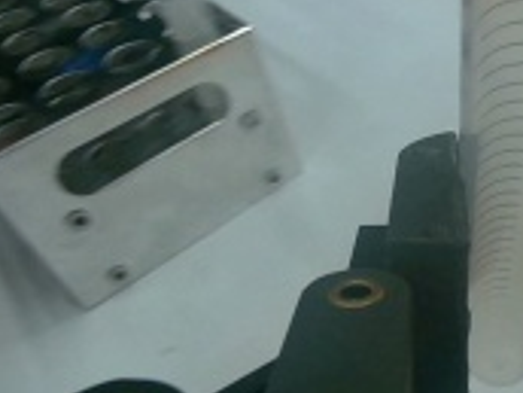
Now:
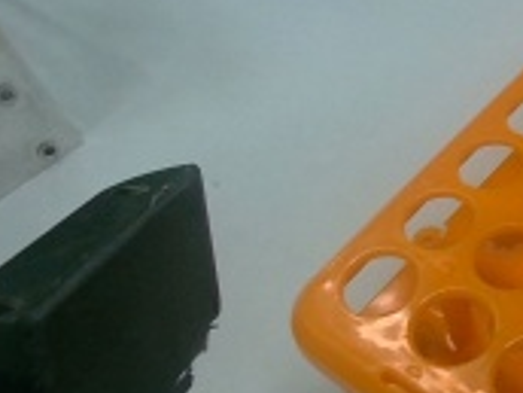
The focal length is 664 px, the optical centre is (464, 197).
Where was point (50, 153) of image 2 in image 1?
[274, 181]
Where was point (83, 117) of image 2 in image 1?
[297, 141]
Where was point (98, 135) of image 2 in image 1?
[318, 164]
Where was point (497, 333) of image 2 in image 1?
out of view
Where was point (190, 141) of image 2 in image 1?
hidden
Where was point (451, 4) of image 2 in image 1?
out of view
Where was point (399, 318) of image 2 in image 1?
out of view
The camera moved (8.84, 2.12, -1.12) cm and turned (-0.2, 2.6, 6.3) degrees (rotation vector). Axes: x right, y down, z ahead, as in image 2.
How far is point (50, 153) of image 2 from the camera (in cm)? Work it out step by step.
In image 1: (274, 181)
Lens distortion: small
Without the rotation = (274, 181) rotated by (0.2, -2.6, -6.3) degrees = (240, 201)
Disparity in x = 240 - 50 = 190 px
Pixels from centre = 240 - 464 = -224 px
Depth = (focal length × move right - pixels from centre × move ahead) / disparity = (664 × 8.84 - (-224) × (-1.12)) / 190 = (5869.76 - 250.88) / 190 = 5618.88 / 190 = 29.6 cm
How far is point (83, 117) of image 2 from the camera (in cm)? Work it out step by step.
In image 1: (297, 141)
Lens distortion: small
Without the rotation = (297, 141) rotated by (0.2, -2.6, -6.3) degrees = (259, 159)
Disparity in x = 259 - 83 = 176 px
Pixels from centre = 259 - 464 = -205 px
Depth = (focal length × move right - pixels from centre × move ahead) / disparity = (664 × 8.84 - (-205) × (-1.12)) / 176 = (5869.76 - 229.6) / 176 = 5640.16 / 176 = 32.0 cm
